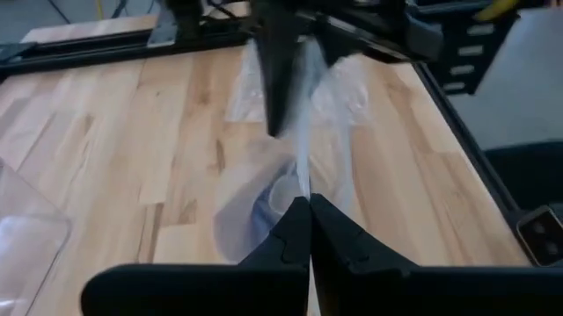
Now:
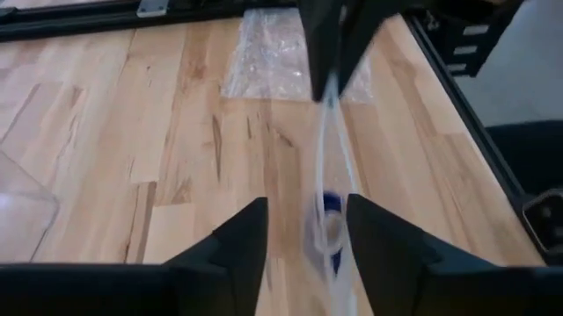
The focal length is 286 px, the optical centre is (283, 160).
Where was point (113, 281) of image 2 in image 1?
on the gripper
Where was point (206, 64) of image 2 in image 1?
[211, 90]
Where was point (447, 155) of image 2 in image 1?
[442, 173]
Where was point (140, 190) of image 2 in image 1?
[148, 212]
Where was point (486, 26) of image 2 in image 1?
[480, 46]
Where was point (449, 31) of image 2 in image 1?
[443, 52]
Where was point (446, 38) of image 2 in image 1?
[440, 58]
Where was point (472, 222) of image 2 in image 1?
[469, 238]
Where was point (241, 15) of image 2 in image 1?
[243, 44]
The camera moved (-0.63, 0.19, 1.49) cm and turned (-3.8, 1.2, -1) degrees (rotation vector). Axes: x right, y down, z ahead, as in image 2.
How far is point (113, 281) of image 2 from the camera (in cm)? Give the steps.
Match in image 1: it moves with the camera, so can't triangulate
Estimated depth ≈ 3.4 cm
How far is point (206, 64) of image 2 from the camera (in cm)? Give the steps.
Match in image 1: (211, 90)
Lens distortion: small
With the camera's turn undone = (211, 90) rotated by (3.8, -1.2, 1) degrees = (205, 68)
Disparity in y = 68 − 64 = 4 px, too small to triangulate
Estimated depth ≈ 43.3 cm
